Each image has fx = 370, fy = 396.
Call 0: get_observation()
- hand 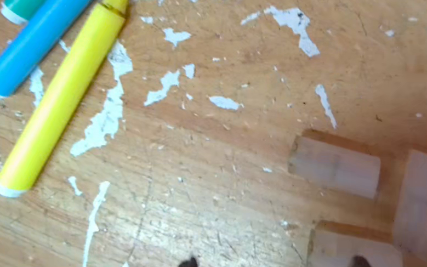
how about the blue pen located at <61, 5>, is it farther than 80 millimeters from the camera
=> Yep
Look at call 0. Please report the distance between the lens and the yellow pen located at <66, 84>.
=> 192 millimeters
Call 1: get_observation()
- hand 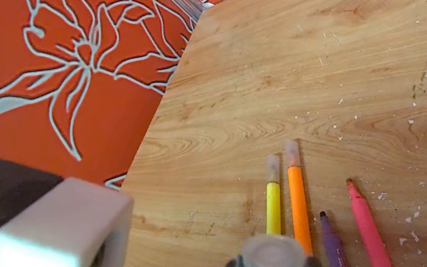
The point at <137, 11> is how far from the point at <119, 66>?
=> 124 millimeters
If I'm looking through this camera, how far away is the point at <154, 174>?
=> 647 millimeters
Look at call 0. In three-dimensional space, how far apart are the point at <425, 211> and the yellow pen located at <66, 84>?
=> 168 millimeters
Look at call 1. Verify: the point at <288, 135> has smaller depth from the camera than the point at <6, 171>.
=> Nope
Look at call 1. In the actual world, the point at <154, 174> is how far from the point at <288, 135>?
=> 269 millimeters
